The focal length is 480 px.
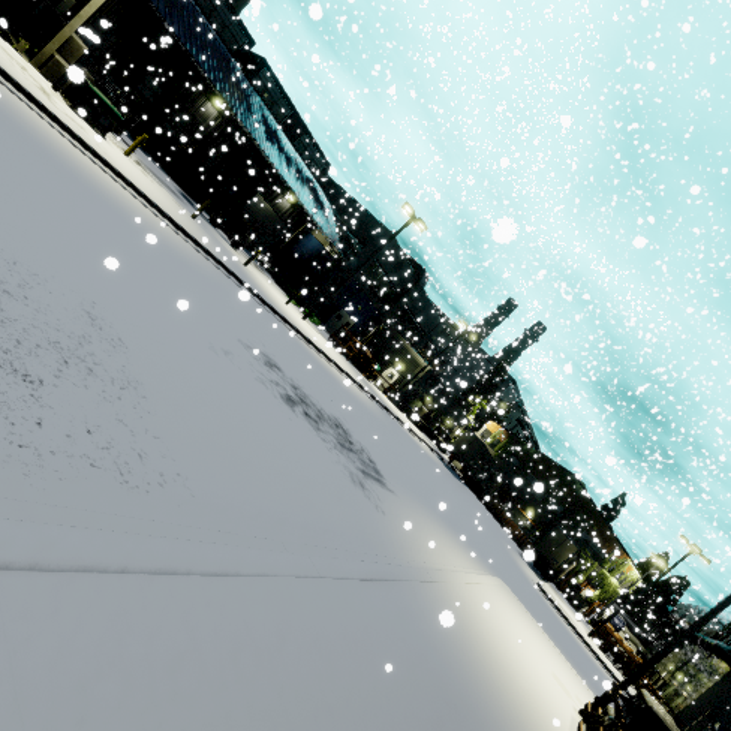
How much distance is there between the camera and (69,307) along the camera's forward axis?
6714mm

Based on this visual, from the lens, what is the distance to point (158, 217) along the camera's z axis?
17777mm

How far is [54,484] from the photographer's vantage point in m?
3.99

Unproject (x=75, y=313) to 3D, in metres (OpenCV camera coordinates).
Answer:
(-3.86, -0.65, 6.72)

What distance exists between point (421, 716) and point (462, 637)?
3830mm

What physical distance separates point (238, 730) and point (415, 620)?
4829 millimetres

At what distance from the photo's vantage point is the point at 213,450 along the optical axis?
6906 millimetres

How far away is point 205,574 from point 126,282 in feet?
23.2

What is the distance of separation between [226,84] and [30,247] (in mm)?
29422

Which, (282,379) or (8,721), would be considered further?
(282,379)

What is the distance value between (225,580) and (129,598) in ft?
3.67

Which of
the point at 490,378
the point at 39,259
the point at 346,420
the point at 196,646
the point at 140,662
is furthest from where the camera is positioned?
the point at 490,378

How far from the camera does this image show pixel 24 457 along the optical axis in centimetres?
397

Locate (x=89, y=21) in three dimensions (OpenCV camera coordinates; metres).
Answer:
(-15.60, -19.33, 29.96)

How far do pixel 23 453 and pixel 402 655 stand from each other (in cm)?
493

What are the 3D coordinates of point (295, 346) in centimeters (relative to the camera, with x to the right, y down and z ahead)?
(-311, -74, 2209)

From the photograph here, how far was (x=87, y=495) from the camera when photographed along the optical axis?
13.7 ft

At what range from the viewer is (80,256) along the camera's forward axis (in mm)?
8528

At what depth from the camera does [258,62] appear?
38936 millimetres

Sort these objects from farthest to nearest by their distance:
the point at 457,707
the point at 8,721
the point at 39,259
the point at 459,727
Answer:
the point at 39,259
the point at 457,707
the point at 459,727
the point at 8,721

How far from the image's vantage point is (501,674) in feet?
28.9

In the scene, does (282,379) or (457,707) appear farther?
(282,379)

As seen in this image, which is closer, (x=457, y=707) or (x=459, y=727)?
(x=459, y=727)
